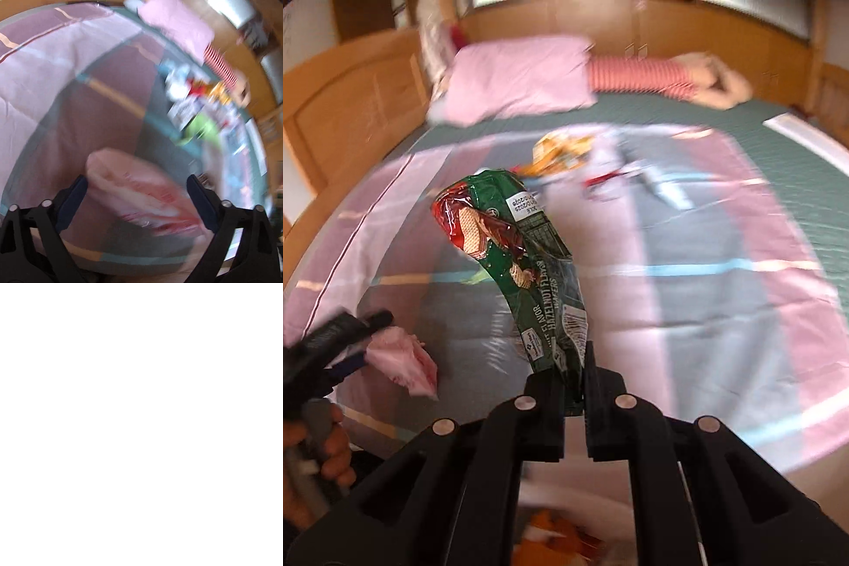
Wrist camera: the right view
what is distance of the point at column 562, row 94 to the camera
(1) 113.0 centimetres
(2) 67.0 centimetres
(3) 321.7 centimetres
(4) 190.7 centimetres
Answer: 2
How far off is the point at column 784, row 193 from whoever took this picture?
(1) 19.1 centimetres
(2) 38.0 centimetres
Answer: 2
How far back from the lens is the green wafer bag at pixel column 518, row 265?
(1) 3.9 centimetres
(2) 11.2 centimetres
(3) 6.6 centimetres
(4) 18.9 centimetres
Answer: 2
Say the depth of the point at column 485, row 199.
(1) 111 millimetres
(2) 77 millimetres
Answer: 1
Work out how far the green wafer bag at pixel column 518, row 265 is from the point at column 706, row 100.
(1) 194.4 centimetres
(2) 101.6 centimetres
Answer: 2
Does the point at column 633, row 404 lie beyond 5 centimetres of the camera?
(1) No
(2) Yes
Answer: 2
